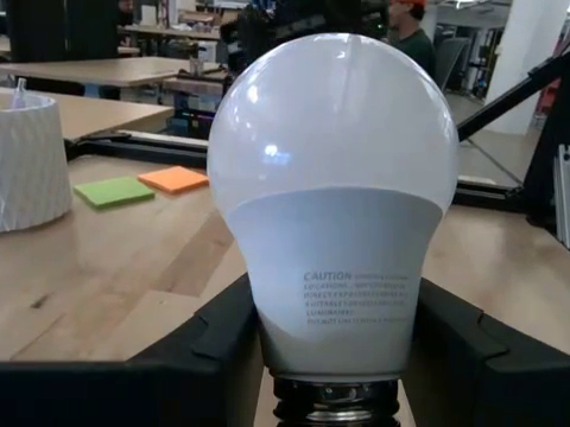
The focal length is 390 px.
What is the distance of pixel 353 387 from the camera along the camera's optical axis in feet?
0.236

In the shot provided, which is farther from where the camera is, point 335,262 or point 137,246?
point 137,246

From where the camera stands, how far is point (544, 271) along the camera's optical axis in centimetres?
41.5

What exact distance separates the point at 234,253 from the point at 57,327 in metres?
0.167

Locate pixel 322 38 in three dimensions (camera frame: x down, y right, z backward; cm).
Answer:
(-3.5, 0.7, -7.6)

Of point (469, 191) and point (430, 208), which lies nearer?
point (430, 208)

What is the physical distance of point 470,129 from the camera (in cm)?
54.1

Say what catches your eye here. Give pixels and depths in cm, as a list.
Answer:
- bulb (333, 203): 6.9 cm

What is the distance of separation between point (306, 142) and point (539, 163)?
0.598 metres

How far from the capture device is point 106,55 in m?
2.863

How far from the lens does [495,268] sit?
1.349ft

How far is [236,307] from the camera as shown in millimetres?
77

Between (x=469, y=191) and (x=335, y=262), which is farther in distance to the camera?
(x=469, y=191)

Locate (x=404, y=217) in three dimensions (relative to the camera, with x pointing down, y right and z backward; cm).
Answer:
(0.1, 2.3, -7.2)

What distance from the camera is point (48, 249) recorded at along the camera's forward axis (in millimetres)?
373

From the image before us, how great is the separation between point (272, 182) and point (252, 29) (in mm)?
356

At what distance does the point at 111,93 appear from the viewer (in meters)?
2.199

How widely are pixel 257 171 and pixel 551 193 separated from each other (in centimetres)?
60.9
